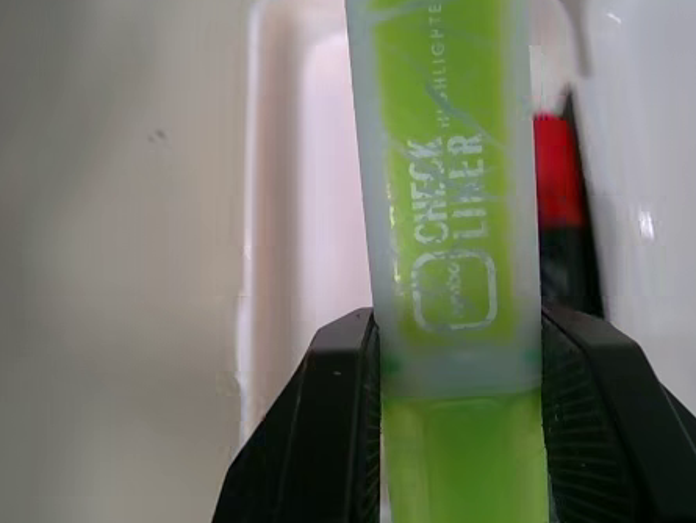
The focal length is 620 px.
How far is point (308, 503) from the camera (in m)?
0.061
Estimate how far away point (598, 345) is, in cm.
7.6
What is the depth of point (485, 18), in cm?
8.3
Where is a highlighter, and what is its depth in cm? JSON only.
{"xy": [446, 273], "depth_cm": 8.8}
